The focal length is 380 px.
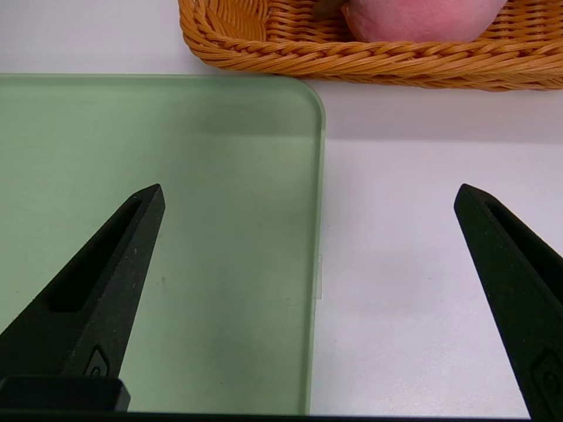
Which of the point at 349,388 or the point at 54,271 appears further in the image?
the point at 54,271

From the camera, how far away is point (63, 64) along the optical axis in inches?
13.01

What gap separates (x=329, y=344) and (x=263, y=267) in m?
0.07

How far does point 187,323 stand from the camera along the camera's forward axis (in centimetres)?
27.0

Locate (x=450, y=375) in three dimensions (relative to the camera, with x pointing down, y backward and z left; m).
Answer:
(0.110, -0.253, -0.112)

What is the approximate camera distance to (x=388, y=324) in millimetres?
263

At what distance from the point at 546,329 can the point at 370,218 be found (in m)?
0.20

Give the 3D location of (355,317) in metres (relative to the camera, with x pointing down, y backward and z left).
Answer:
(0.075, -0.266, -0.051)

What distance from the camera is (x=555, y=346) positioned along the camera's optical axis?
7.9cm

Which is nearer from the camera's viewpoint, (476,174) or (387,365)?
(387,365)

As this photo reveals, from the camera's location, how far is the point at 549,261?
9.3 centimetres

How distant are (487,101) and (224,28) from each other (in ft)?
0.68

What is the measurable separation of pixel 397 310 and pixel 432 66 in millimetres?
159

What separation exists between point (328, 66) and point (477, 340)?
20.3 cm

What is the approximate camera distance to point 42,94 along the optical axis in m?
0.33

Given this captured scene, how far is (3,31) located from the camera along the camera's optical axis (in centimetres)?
34.4

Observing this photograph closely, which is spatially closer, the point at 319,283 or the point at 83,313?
the point at 83,313

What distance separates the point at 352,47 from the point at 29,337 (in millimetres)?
191

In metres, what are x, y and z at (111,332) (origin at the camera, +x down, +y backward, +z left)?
(0.027, -0.085, 0.038)

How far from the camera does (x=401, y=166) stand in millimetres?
290

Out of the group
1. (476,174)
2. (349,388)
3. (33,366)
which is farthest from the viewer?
(476,174)

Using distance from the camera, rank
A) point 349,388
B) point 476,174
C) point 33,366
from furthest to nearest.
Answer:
point 476,174 → point 349,388 → point 33,366

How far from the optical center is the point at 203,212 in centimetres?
29.0
